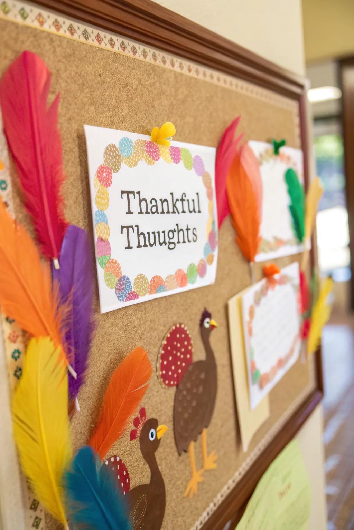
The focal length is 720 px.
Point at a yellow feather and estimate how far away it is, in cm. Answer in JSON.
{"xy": [44, 424], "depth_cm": 76.5}
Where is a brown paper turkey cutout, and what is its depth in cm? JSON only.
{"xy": [190, 391], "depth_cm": 101.8}
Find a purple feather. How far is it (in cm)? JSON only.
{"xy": [77, 299], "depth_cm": 81.1}
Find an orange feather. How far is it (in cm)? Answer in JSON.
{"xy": [121, 399], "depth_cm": 85.8}
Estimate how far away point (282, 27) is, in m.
1.373
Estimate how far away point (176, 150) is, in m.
0.973
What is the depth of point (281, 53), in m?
1.381
